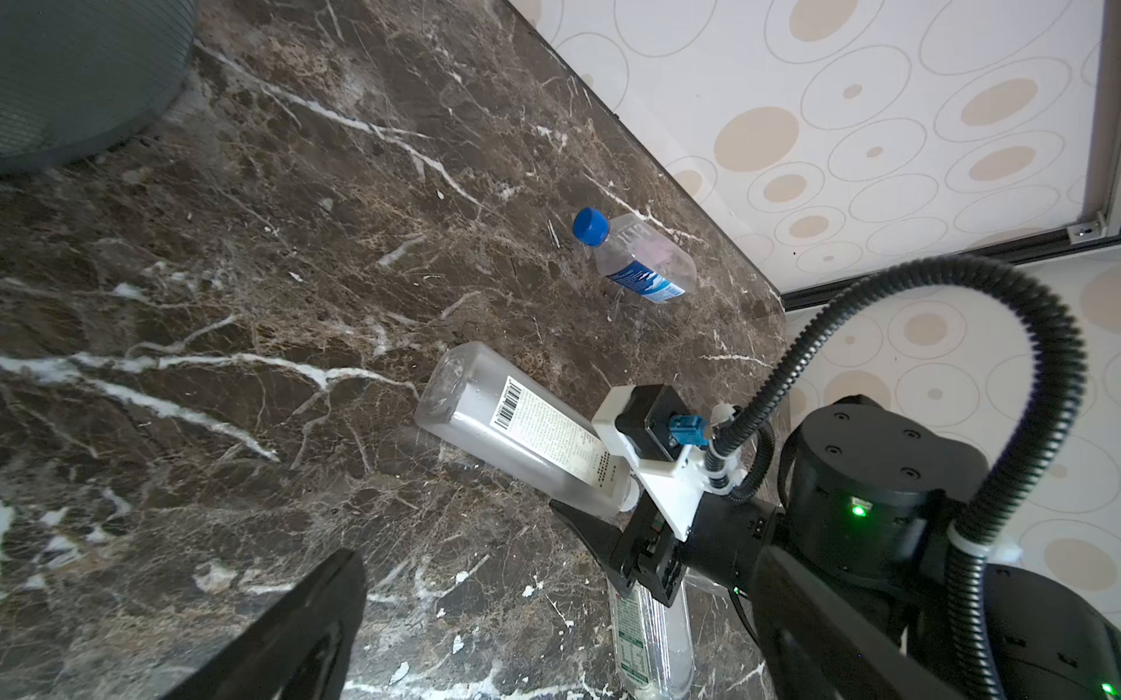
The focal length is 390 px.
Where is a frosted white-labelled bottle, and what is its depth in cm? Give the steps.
Position in the image: (484, 406)
Opposite edges: (512, 475), (555, 397)
Apparent size = sqrt((555 - 512)**2 + (475 - 397)**2) = 89 px
Actual size ~ 5.5 cm
Distance = focal length * actual size / apparent size = 390 * 5.5 / 89 = 24.1 cm
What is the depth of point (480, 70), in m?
0.349
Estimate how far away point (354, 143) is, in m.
0.265
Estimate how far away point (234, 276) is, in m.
0.212
